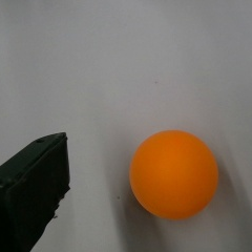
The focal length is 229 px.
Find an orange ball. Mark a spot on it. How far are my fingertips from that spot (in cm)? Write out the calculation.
Where the fingertips would meet: pixel (165, 139), depth ≈ 11.2 cm
Orange ball: pixel (174, 173), depth ≈ 8.9 cm
Ahead = object depth - fingertip depth = 8.9 - 11.2 = -2.3 cm
Right of the fingertips ≈ 0.2 cm
Down from the fingertips ≈ 1.2 cm
Total distance = √(ahead² + right² + down²) = √((-2.3)² + 0.2² + 1.2²) = 2.6 cm
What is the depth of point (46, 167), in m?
0.072
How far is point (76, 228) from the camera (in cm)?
12.1
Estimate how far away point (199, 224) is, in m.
0.116
